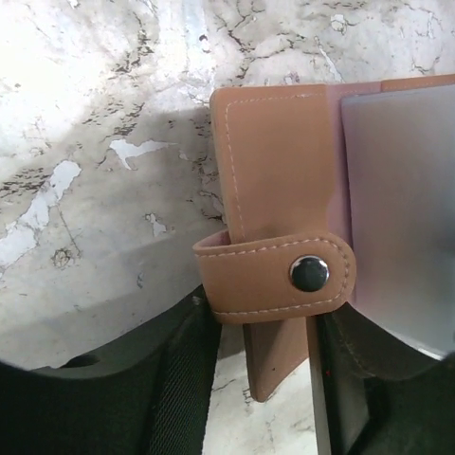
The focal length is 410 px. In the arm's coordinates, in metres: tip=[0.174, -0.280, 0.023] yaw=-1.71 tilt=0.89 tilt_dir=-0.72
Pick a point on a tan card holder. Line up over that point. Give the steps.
Tan card holder: pixel (279, 137)
Spot straight below the gripper: (243, 274)
Gap right in the image: about -0.005 m (as if seen from straight overhead; perspective puts the point's pixel right of the landing spot)
Gap up in the image: about 0.051 m
Image right, in the arm's axes = (cos(yaw), sin(yaw)) = (cos(-1.71), sin(-1.71)) = (-0.139, -0.990)
Image up, in the arm's axes = (-sin(yaw), cos(yaw)) = (0.990, -0.139)
Move = gap right * image right + gap up * image up = -0.005 * (-0.139, -0.990) + 0.051 * (0.990, -0.139) = (0.051, -0.002) m
New position = tip + move = (0.174, -0.280) + (0.051, -0.002) = (0.225, -0.282) m
Distance to move = sqrt(0.051^2 + (-0.002)^2) = 0.051 m
Lined up to begin with (within 0.02 m)? 0.051 >= 0.02, so no
